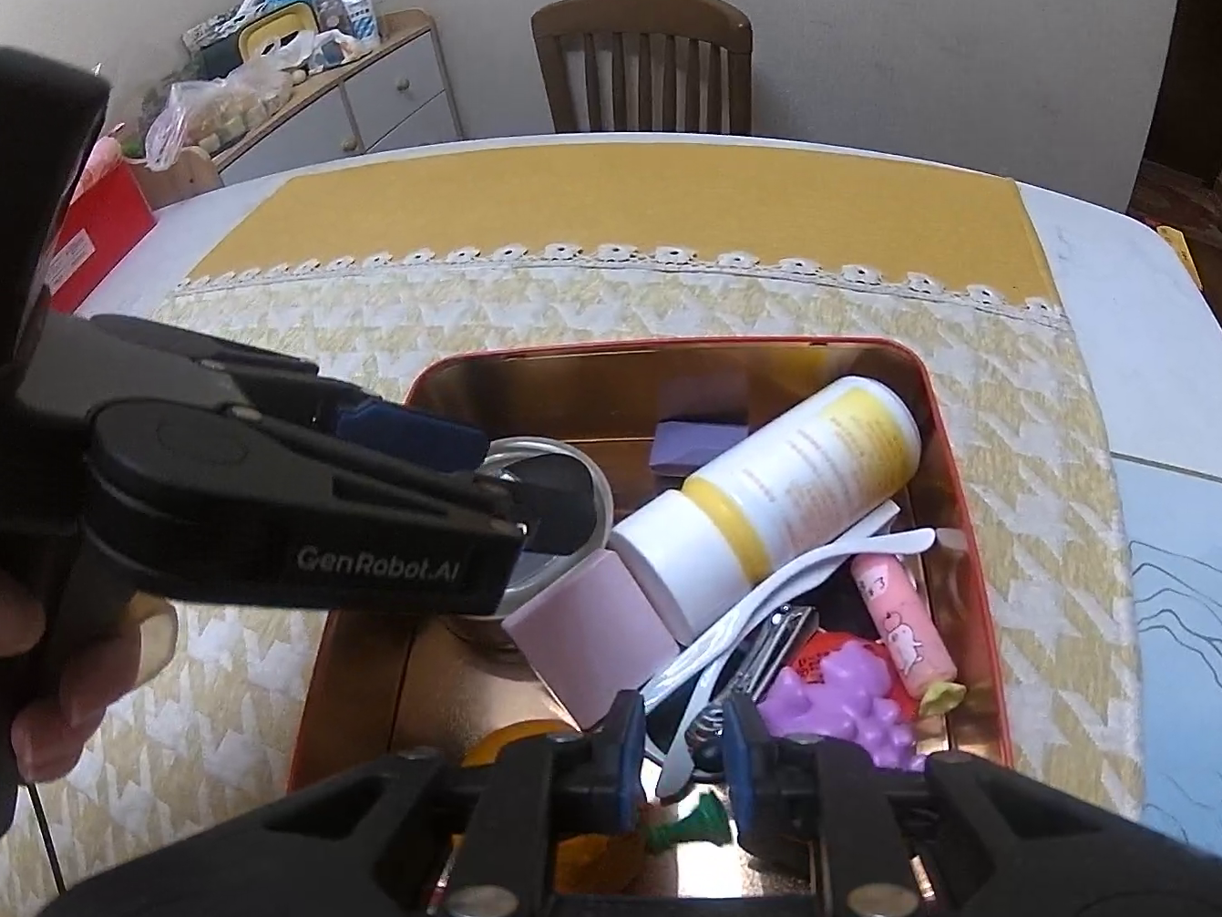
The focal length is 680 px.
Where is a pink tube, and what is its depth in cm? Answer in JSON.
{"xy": [905, 626], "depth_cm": 19.6}
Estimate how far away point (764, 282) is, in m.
0.344
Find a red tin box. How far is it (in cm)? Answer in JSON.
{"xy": [960, 512], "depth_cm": 18.4}
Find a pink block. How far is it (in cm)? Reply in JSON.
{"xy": [589, 631], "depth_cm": 20.4}
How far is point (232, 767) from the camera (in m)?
0.215
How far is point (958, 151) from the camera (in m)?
0.972
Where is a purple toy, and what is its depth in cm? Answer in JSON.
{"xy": [850, 704], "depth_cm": 16.5}
